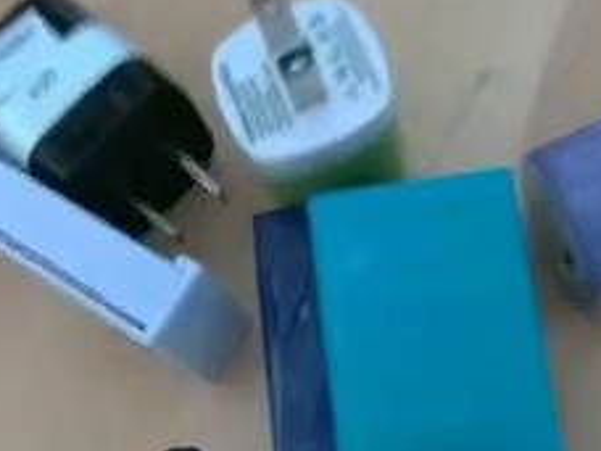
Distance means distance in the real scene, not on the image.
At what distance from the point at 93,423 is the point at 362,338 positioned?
0.223ft

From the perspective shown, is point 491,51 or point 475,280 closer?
point 475,280

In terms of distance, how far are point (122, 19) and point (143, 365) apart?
0.085 meters

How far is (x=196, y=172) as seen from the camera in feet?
0.556

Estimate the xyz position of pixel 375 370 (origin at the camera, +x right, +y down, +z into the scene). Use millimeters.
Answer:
(12, 23, 135)

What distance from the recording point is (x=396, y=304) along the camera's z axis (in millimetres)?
138

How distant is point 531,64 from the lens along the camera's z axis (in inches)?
7.24

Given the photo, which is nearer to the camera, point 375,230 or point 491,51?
point 375,230

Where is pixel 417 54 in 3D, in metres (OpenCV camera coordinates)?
(0.026, -0.037, 0.191)

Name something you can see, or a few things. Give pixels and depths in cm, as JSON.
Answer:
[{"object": "teal block", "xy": [438, 367], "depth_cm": 13.3}, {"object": "green-and-white plug", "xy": [309, 83], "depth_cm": 15.0}, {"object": "black-and-white plug", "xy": [80, 101], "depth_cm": 16.4}]

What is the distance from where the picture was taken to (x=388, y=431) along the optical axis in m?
0.132

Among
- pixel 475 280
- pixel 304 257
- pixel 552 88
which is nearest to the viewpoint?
pixel 475 280

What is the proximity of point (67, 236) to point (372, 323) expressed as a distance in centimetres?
5.6

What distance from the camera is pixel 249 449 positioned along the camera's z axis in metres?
0.165

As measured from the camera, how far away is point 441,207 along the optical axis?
0.466ft

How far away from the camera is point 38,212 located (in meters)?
0.156

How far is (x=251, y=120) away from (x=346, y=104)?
0.017m

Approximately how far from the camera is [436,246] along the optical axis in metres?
0.140
